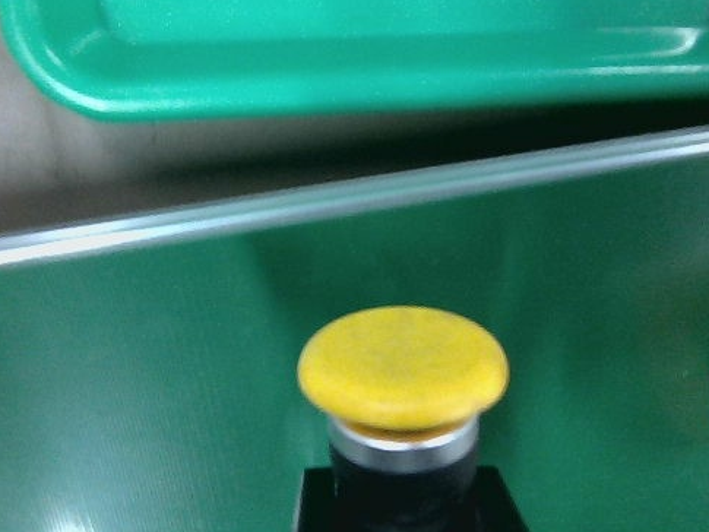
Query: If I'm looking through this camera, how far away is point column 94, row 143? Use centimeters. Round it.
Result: Estimated at 21 centimeters.
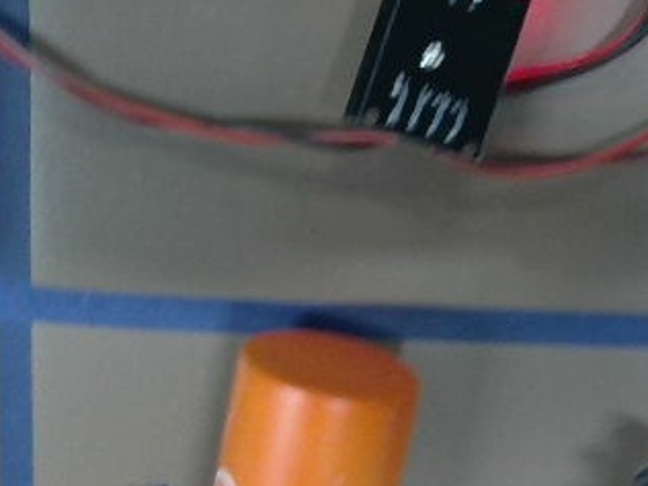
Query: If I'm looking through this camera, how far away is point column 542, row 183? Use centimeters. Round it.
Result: Estimated at 25 centimeters.
